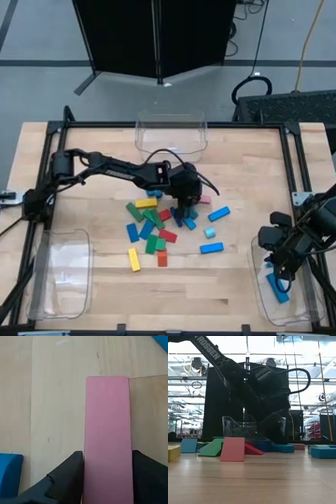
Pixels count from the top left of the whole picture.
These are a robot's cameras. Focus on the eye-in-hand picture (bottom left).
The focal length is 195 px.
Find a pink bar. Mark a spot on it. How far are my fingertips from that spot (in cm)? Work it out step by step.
Where the fingertips would meet: pixel (106, 463), depth ≈ 11.0 cm
Pink bar: pixel (108, 440), depth ≈ 10.0 cm
Ahead = object depth − fingertip depth = 10.0 − 11.0 = -1.0 cm
Right of the fingertips ≈ 0.0 cm
Down from the fingertips ≈ -1.3 cm
Straight-line distance = √(ahead² + right² + down²) = √((-1.0)² + 0.0² + (-1.3)²) = 1.6 cm
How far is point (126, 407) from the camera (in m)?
0.102
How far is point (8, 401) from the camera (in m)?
0.116
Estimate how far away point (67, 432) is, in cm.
10.9
